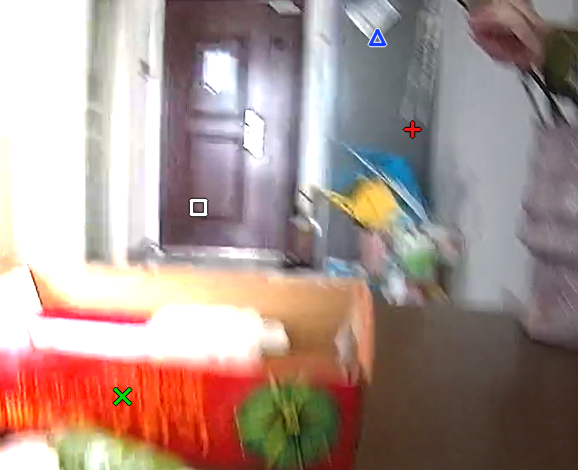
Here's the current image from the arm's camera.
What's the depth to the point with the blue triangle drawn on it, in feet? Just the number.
10.1
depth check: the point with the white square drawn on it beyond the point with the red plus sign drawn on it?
yes
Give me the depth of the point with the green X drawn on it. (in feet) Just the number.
1.1
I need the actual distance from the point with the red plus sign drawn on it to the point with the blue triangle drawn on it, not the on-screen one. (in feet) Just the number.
1.7
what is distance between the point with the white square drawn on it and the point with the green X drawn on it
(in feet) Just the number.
15.5
